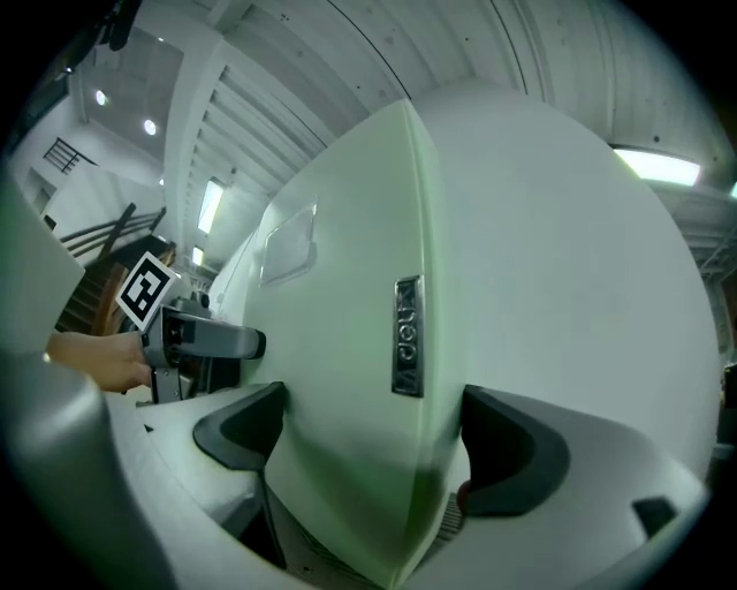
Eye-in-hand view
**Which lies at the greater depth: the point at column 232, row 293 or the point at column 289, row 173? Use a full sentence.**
Ranking the point at column 232, row 293 and the point at column 289, row 173 by depth, the farther comes out as the point at column 289, row 173.

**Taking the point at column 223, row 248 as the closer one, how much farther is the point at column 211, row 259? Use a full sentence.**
Relative to the camera, the point at column 211, row 259 is deeper than the point at column 223, row 248 by 46 cm.

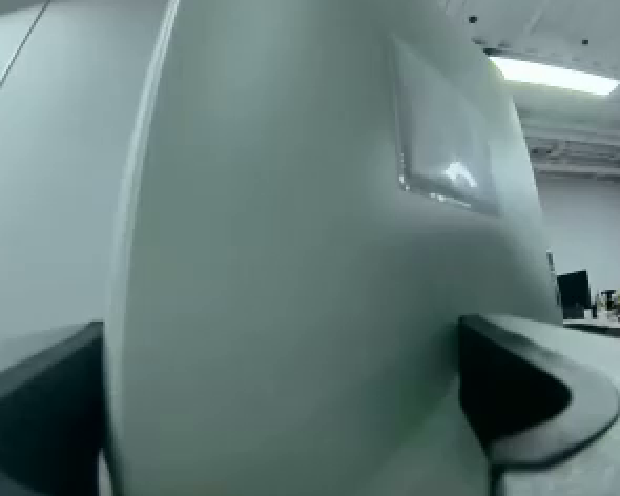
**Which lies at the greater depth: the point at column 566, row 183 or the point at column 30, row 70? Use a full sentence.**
Ranking the point at column 566, row 183 and the point at column 30, row 70 by depth, the farther comes out as the point at column 566, row 183.

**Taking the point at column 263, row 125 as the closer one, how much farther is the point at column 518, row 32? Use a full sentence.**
Relative to the camera, the point at column 518, row 32 is deeper than the point at column 263, row 125 by 173 cm.

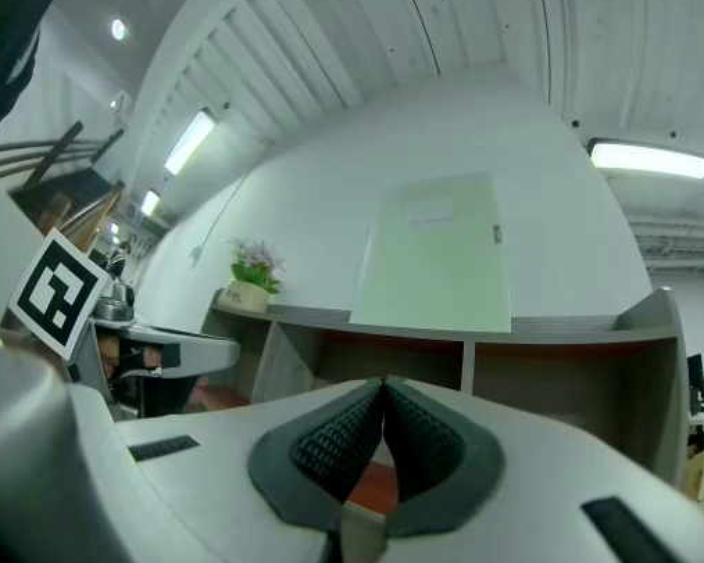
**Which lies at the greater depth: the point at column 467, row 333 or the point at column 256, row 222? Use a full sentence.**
Ranking the point at column 467, row 333 and the point at column 256, row 222 by depth, the farther comes out as the point at column 256, row 222.

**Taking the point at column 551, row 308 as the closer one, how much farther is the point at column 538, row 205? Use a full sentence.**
Relative to the camera, the point at column 538, row 205 is deeper than the point at column 551, row 308 by 8 cm.

